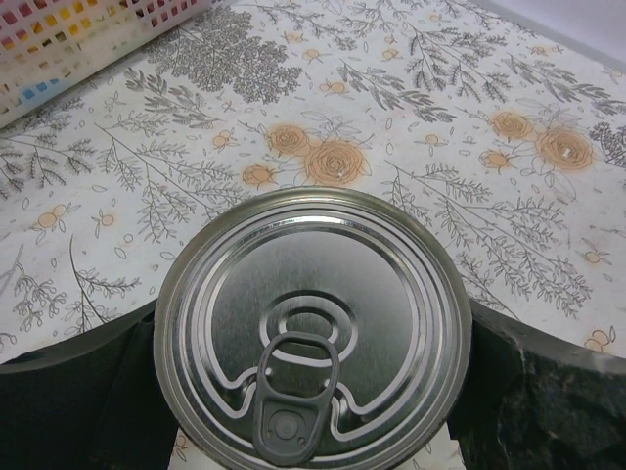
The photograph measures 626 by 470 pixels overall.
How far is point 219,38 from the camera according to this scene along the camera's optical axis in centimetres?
34.2

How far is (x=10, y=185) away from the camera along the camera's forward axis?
0.272 meters

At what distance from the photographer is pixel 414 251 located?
0.325 feet

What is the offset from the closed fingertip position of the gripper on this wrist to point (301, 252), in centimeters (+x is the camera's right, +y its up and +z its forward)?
(-0.3, 1.5, -4.8)

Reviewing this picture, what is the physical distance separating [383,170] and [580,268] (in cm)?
14.0

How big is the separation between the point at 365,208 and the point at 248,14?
0.333 meters

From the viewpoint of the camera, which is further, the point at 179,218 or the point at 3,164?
the point at 3,164

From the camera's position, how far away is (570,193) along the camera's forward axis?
0.262m

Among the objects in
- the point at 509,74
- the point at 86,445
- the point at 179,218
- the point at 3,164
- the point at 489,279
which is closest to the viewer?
the point at 86,445

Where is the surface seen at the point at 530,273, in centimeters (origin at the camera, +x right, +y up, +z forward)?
(13.3, -2.1, 23.6)

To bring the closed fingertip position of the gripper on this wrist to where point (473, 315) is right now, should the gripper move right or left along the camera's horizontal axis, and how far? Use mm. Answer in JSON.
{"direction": "right", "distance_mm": 43}

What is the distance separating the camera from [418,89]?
0.309 metres

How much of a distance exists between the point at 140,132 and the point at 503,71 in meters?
0.299

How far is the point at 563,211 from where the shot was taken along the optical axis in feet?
0.840

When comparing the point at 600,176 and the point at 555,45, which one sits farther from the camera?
the point at 555,45

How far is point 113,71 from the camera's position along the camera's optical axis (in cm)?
32.5

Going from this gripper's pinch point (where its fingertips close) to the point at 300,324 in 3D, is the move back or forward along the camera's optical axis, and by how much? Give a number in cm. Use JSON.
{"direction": "back", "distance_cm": 5.4}

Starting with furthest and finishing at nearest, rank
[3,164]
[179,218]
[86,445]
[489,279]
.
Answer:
1. [3,164]
2. [179,218]
3. [489,279]
4. [86,445]

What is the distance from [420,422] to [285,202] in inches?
2.55

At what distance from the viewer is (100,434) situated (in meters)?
0.075

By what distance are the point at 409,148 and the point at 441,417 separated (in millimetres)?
227

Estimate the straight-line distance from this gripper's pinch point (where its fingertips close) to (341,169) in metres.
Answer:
0.143

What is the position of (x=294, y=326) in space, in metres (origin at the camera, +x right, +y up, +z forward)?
(-0.005, -0.022, 0.095)

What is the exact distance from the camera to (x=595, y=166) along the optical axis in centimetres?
27.2

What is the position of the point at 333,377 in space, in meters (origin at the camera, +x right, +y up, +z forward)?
(0.004, -0.031, 0.086)

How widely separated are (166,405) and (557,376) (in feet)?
0.309

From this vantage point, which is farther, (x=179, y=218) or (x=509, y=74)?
(x=509, y=74)
